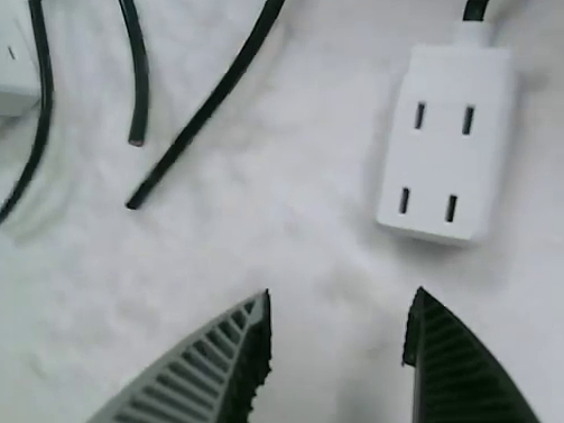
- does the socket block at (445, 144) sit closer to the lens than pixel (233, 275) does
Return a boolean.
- True
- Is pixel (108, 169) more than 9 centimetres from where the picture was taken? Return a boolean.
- True
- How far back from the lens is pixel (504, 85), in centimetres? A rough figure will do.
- ~12 centimetres.
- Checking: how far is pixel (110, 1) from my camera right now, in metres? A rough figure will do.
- ~0.20 metres.
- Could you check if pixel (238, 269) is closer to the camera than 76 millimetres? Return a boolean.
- False
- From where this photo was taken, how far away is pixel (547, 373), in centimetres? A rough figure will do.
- ~13 centimetres.
